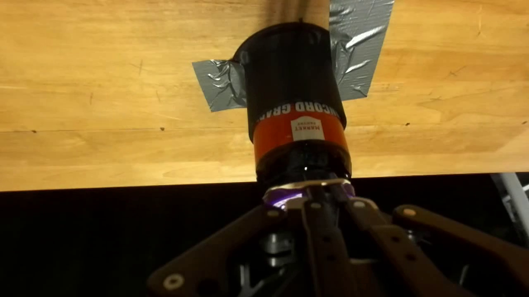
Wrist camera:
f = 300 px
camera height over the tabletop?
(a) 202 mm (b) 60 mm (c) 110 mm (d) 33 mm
a
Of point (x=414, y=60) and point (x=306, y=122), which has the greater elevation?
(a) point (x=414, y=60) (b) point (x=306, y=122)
b
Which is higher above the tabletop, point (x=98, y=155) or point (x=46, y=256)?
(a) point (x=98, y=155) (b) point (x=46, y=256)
b
